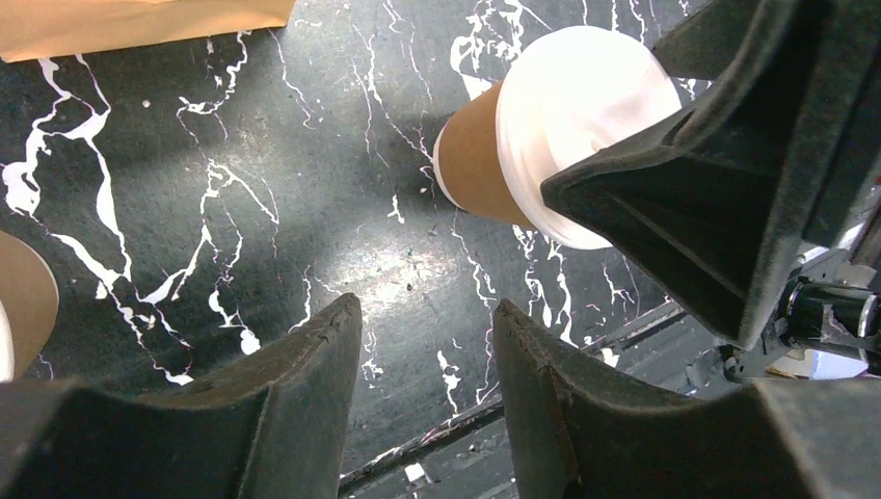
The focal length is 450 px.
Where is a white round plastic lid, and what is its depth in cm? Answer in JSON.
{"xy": [588, 90], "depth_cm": 16.9}
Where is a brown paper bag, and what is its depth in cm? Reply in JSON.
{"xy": [50, 28], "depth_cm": 15.8}
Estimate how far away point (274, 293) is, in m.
0.223
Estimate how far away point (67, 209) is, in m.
0.185
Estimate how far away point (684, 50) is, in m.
0.171
